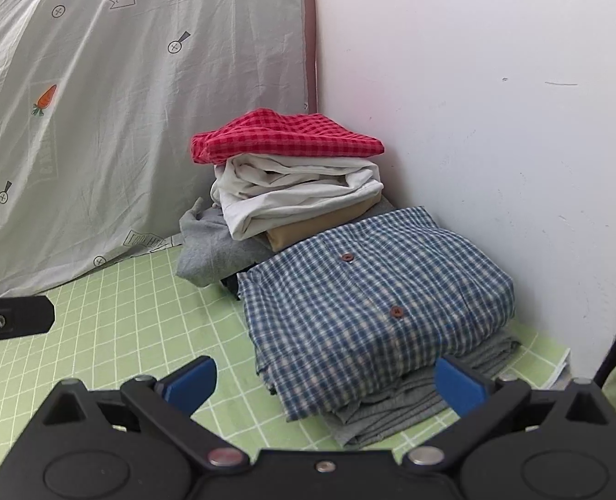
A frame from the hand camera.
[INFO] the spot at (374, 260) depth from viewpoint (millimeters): 344
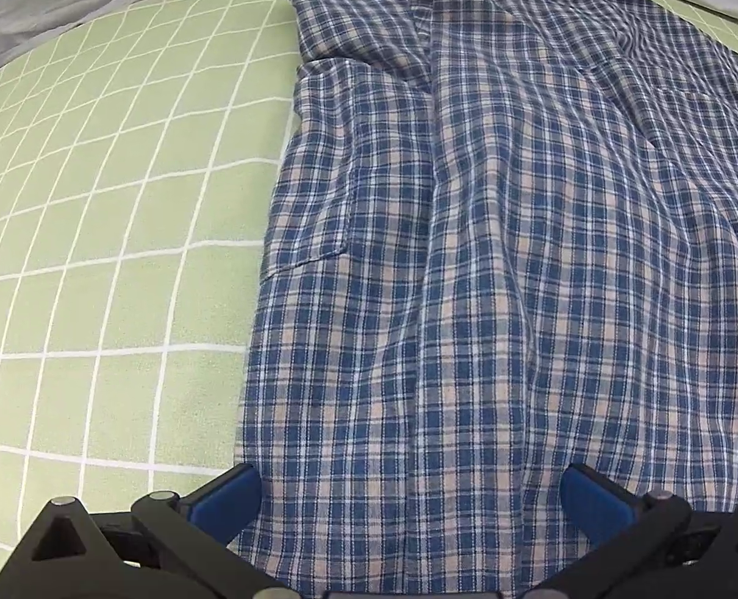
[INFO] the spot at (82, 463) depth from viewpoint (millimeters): 148
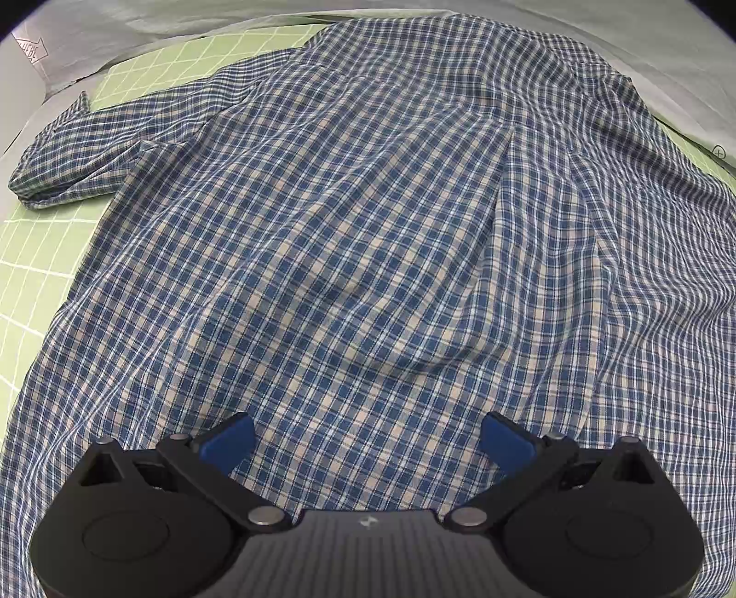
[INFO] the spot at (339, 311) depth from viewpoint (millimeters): 162
